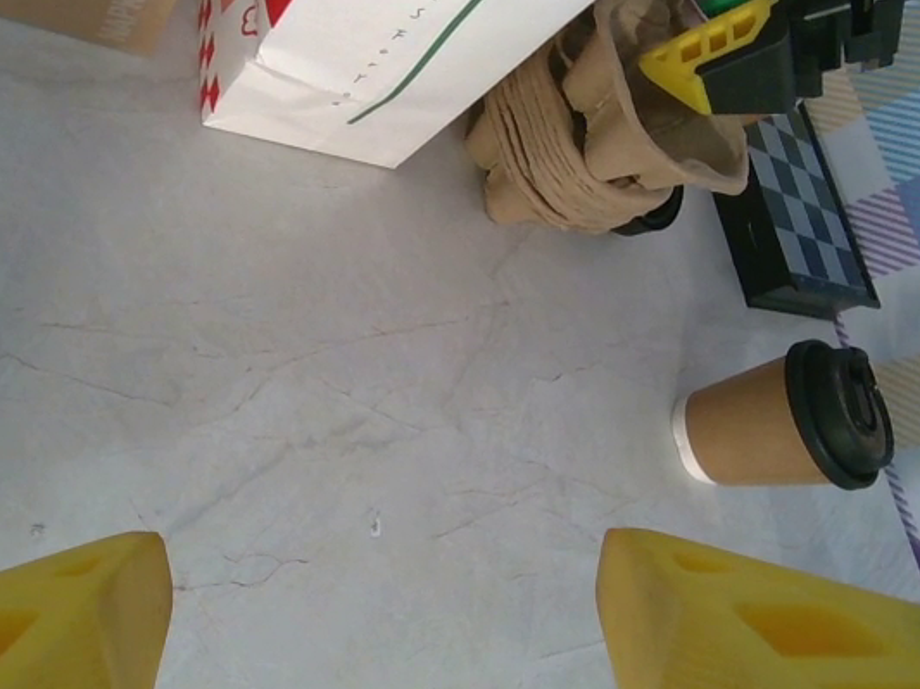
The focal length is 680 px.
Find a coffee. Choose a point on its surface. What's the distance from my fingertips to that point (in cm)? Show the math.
Where the fingertips would meet: pixel (382, 566), depth: about 9.3 cm
Coffee: pixel (798, 420), depth: about 37.7 cm
Ahead = object depth - fingertip depth = 37.7 - 9.3 = 28.4 cm
Right of the fingertips: about 23.6 cm
Down from the fingertips: about 2.7 cm
Straight-line distance = sqrt(ahead^2 + right^2 + down^2) = sqrt(28.4^2 + 23.6^2 + 2.7^2) = 37.0 cm
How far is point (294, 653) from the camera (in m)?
0.26
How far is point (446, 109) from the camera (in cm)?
32.4
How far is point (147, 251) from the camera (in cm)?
27.9
